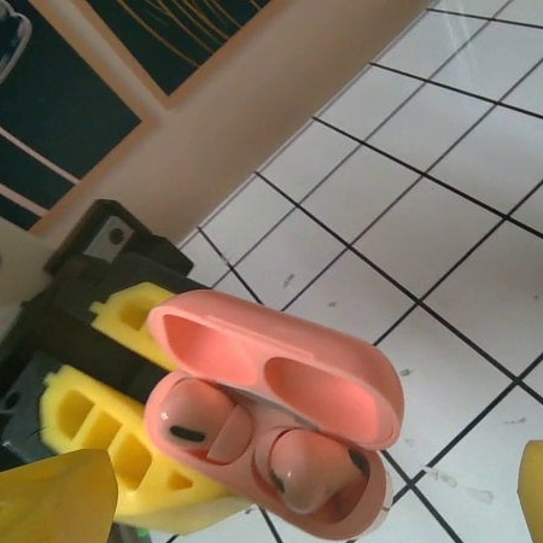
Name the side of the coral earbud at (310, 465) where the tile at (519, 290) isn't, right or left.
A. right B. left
B
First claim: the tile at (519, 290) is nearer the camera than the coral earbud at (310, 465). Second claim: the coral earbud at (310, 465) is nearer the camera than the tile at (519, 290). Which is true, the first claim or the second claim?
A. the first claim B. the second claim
B
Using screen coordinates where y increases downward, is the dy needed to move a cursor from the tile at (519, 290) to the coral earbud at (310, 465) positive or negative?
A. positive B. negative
A
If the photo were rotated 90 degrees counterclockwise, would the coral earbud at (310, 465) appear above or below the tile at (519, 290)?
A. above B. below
B
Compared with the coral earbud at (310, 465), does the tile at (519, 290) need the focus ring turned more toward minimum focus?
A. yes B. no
B
